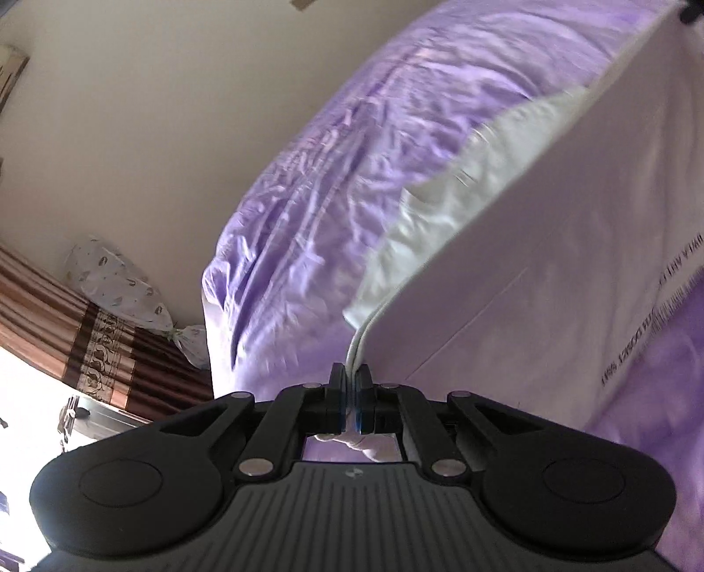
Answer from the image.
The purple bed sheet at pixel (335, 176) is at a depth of 68.1 centimeters.
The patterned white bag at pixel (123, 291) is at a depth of 150.1 centimeters.
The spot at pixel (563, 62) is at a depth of 39.0 centimeters.
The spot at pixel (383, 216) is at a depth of 52.0 centimeters.
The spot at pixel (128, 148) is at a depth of 131.0 centimeters.
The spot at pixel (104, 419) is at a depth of 138.6 centimeters.
